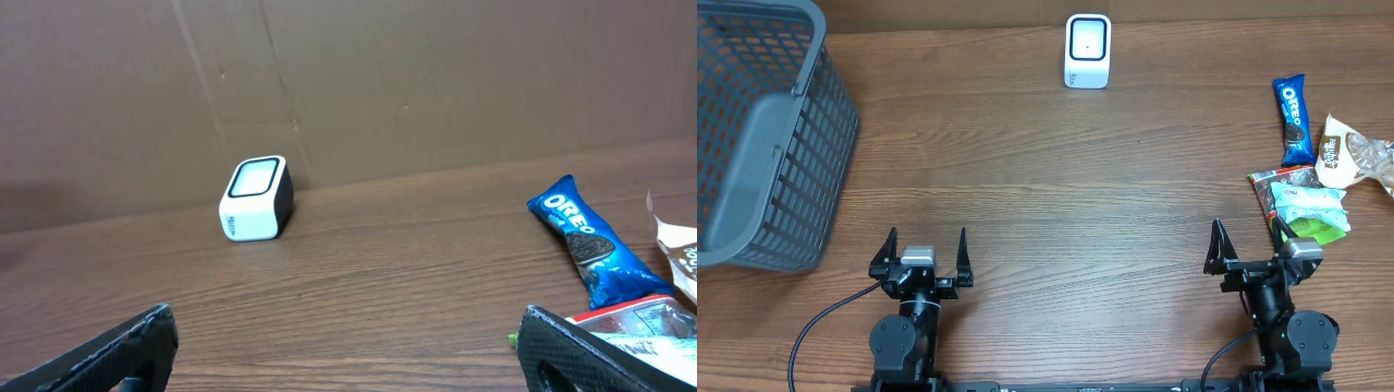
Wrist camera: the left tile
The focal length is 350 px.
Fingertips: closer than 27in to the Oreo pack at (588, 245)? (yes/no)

Yes.

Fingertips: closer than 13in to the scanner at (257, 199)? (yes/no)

No.

